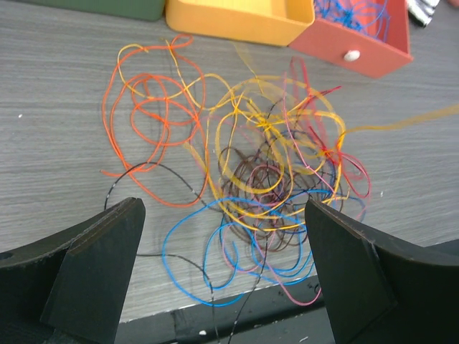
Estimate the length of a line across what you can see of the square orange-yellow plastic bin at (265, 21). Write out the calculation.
Actual size ≈ 18.3 cm
Edges: (167, 22), (311, 22)
Size in pixels = 311 − 167 = 144 px
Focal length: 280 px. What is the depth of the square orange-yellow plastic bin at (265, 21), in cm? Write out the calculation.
Depth = focal length × actual size ÷ size in pixels = 280 × 18.3 ÷ 144 = 35.6 cm
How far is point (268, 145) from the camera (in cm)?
37.4
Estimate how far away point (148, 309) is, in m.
0.293
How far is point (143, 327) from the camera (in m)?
0.300
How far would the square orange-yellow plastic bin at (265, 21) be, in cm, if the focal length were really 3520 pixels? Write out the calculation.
Depth = focal length × actual size ÷ size in pixels = 3520 × 18.3 ÷ 144 = 447.3 cm
